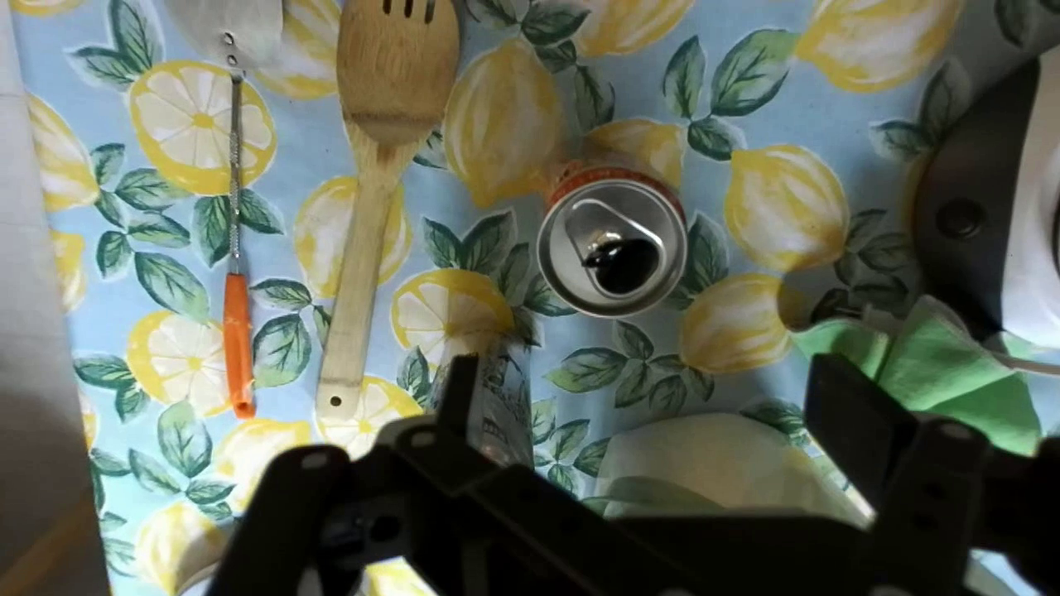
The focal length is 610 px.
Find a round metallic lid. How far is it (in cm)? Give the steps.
Position in the image: (616, 212)
Endpoints: (537, 247), (686, 247)
Apparent size = 686 - 537 = 149 px
Actual size: about 5.5 cm
Distance from the camera = focal length * actual size / apparent size = 610 * 5.5 / 149 = 22.5 cm
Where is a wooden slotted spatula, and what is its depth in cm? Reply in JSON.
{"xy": [399, 34], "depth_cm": 32.6}
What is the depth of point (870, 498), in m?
0.134
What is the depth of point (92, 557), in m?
1.404
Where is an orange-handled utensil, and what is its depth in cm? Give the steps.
Position in the image: (237, 305)
Endpoints: (229, 140), (241, 418)
Apparent size = sqrt((241 - 229)^2 + (418 - 140)^2) = 278 px
Actual size: about 18.0 cm
Distance from the camera = focal length * actual size / apparent size = 610 * 18.0 / 278 = 39.5 cm
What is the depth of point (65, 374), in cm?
123.7
